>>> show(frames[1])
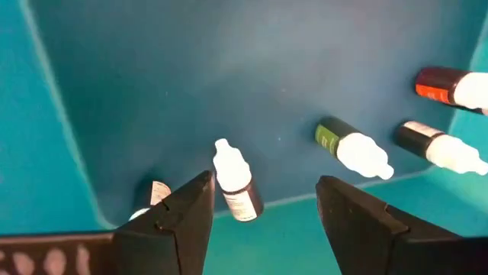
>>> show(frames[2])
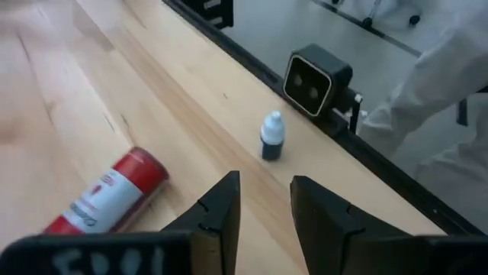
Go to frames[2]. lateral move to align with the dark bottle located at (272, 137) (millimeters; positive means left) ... -8
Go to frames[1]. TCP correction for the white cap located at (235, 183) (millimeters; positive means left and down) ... [16, 7]
